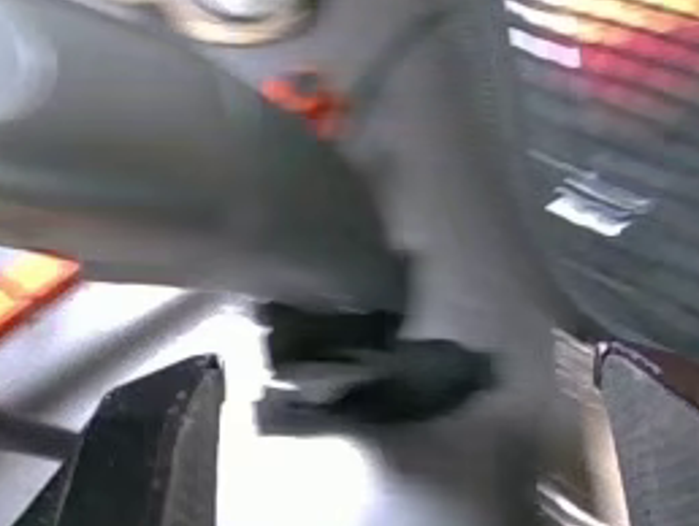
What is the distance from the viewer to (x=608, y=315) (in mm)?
175

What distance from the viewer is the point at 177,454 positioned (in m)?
0.078

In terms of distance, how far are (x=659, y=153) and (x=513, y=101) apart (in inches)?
1.05

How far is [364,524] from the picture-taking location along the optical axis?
92.1 cm

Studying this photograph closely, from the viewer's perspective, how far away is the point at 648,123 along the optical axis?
0.613ft

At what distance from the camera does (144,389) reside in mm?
91

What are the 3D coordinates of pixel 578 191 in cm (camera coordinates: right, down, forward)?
(3.9, -1.2, 18.4)

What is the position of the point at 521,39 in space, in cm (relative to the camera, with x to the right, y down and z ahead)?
(3.0, -4.0, 19.3)

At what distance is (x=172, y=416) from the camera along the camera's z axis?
83 millimetres

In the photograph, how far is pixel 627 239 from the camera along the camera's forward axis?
179 millimetres

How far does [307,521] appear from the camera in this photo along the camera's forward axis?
36.64 inches

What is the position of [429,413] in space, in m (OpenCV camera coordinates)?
(0.051, 0.097, 0.693)

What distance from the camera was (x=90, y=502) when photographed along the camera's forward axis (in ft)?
0.239
